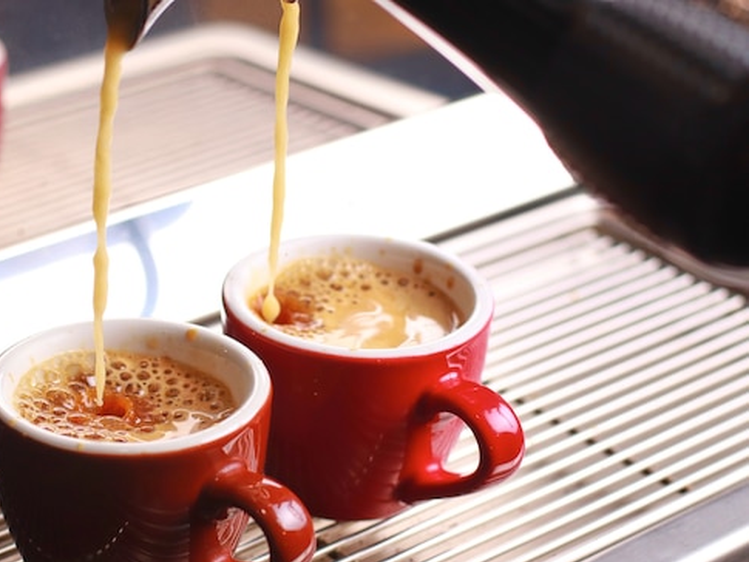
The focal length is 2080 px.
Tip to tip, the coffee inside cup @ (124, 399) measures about 5.1 centimetres.
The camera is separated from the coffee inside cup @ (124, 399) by 48.5 centimetres.
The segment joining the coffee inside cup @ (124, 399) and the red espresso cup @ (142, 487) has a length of 4.2 centimetres.
